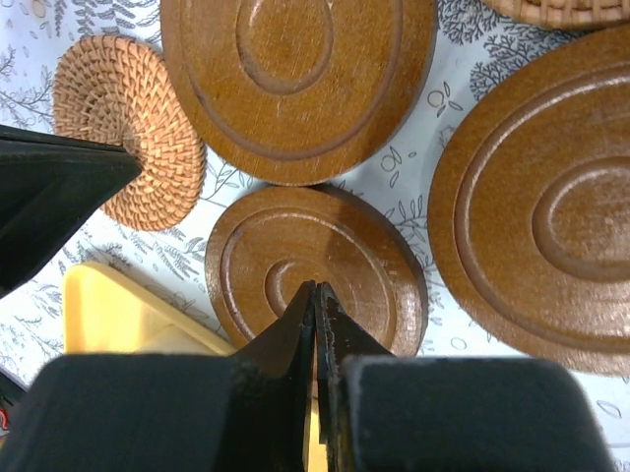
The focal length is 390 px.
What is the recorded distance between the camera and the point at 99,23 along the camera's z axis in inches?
7.11

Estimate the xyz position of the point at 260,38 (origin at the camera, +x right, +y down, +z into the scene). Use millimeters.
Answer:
(-22, -76, 145)

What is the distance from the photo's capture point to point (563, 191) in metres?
0.121

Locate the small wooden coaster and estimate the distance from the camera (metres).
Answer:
(265, 265), 0.182 metres

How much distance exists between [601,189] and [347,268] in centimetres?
9.2

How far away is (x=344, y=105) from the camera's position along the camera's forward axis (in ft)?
0.453

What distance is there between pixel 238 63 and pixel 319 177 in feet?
0.179

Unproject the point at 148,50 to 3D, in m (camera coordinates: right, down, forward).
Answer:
(-0.076, -0.085, 0.171)

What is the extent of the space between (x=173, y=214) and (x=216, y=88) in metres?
0.072

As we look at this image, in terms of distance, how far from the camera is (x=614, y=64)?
103 millimetres

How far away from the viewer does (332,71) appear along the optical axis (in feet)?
0.446

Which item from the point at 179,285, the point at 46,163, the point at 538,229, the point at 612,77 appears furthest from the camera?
the point at 179,285

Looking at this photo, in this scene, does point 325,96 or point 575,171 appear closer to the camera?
point 575,171

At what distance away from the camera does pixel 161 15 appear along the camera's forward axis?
0.154 metres

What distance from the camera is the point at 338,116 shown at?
140 mm

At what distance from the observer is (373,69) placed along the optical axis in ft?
0.427

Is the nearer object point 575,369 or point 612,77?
point 612,77

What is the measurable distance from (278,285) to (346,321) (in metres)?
0.090
